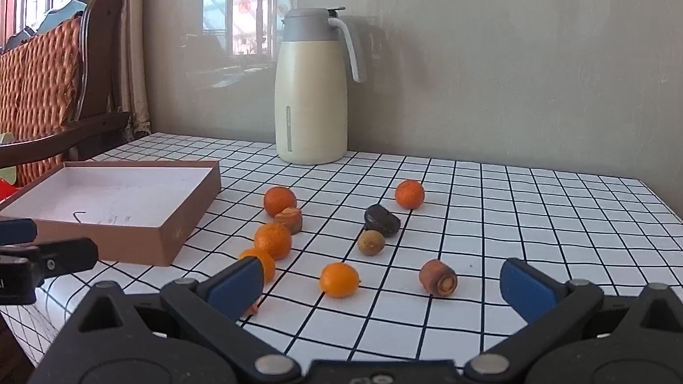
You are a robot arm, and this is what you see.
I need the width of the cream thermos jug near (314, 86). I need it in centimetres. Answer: 12.7 centimetres
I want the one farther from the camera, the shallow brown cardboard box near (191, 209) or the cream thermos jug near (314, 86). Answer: the cream thermos jug
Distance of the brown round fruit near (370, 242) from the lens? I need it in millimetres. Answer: 369 millimetres
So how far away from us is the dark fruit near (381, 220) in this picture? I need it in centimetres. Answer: 40.4 centimetres
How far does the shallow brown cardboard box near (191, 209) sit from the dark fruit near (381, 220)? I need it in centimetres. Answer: 23.1 centimetres
